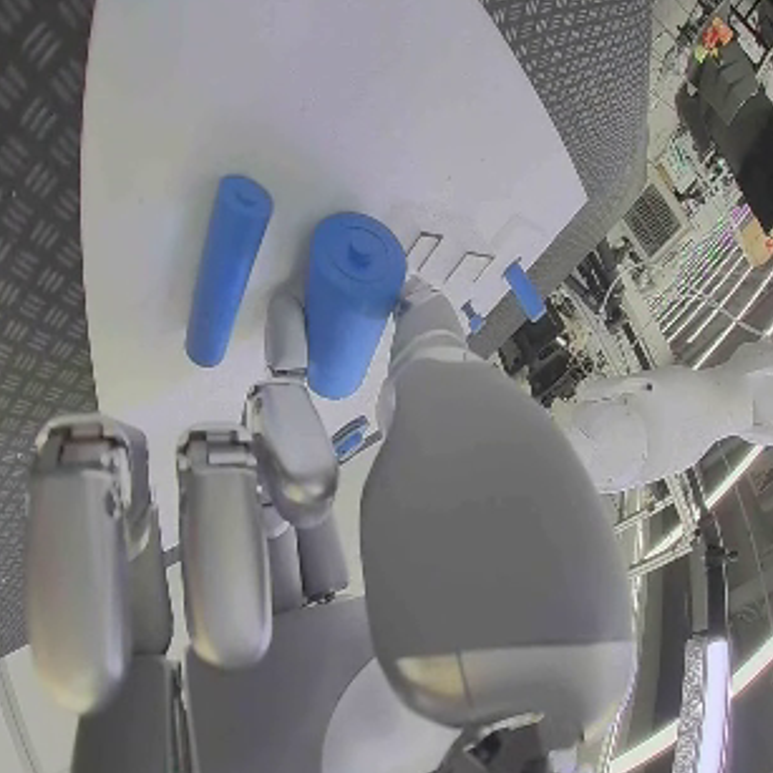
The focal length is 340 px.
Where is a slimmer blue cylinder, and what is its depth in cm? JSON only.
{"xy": [230, 270], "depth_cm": 8.7}
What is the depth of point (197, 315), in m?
0.097
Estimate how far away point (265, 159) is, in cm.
8.3
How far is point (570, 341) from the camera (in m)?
1.611
